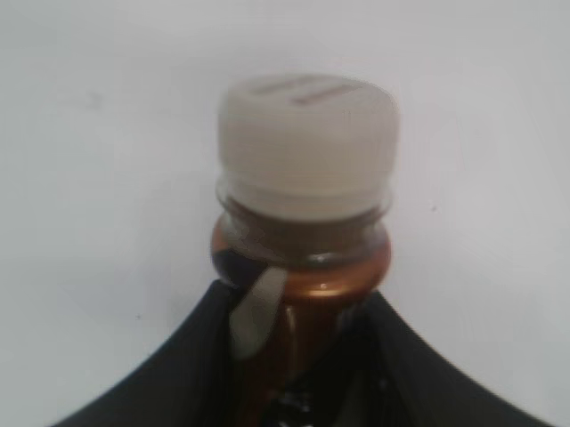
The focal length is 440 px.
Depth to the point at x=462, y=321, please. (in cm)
Estimated at 18 centimetres.
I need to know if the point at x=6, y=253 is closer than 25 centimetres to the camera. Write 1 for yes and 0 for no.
1
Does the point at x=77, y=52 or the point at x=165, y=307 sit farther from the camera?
The point at x=165, y=307 is further.
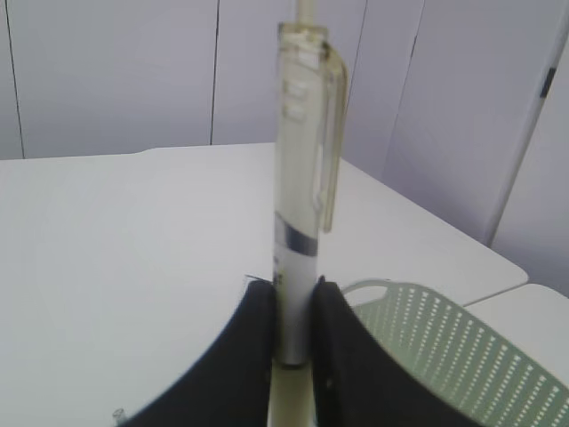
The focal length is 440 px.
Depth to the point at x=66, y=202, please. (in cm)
Estimated at 65 centimetres.
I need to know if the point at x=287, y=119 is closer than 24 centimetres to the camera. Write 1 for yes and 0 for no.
1
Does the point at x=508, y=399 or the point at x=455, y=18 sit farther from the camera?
The point at x=455, y=18 is further.
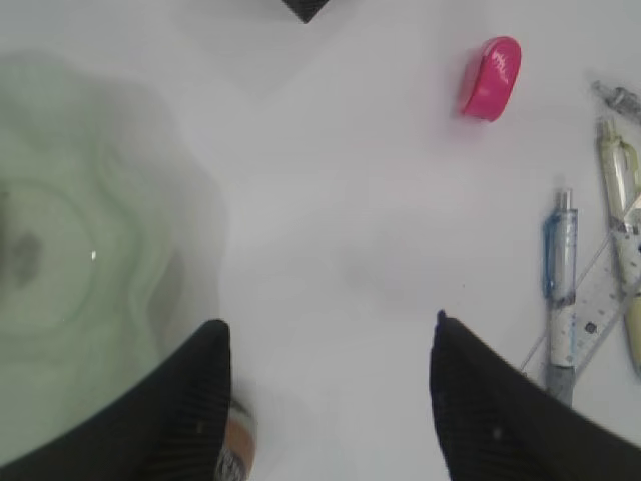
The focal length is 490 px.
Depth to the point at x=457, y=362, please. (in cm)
Estimated at 10 centimetres.
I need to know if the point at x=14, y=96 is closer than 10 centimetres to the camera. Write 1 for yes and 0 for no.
0
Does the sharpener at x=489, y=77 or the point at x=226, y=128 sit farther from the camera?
The point at x=226, y=128 is further.
